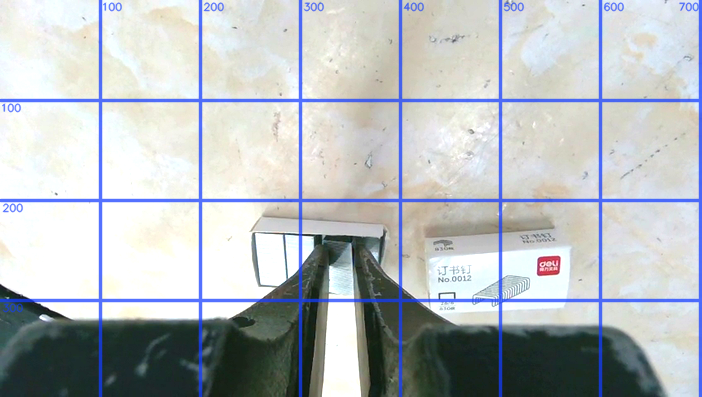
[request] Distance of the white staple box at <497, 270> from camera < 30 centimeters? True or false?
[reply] true
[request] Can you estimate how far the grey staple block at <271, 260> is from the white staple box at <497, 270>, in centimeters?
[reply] about 9.2 centimeters
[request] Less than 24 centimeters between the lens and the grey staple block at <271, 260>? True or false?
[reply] true
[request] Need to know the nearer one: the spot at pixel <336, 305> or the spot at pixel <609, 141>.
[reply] the spot at pixel <609, 141>
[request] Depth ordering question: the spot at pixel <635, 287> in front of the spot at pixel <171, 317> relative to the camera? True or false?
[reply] true
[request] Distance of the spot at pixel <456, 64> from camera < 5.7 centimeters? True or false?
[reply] false
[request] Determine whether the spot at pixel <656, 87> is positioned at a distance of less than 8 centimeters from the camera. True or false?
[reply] false
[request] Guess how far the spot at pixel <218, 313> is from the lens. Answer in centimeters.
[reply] about 18.8 centimeters
